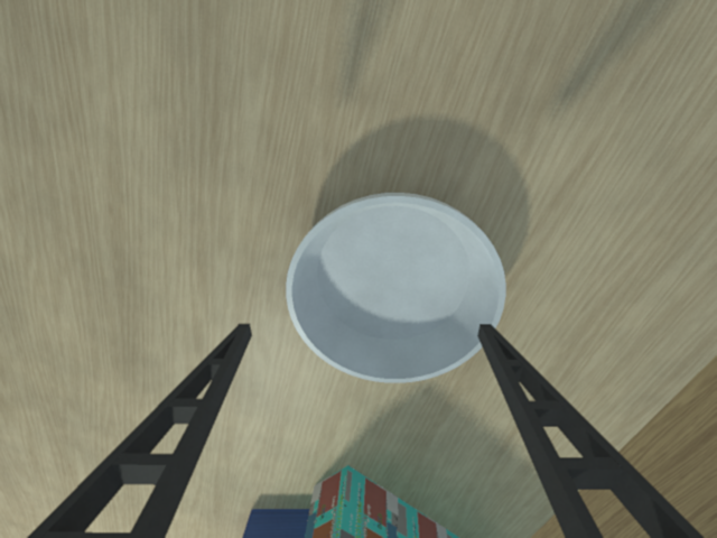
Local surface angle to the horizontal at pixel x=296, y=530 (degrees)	90
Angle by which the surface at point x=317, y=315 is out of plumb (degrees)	26
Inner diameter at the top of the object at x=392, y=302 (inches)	4.5
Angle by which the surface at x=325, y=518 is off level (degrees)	90
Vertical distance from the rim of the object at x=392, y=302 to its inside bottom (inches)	1.1
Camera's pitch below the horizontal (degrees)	63
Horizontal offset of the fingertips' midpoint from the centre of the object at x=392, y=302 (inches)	0.9
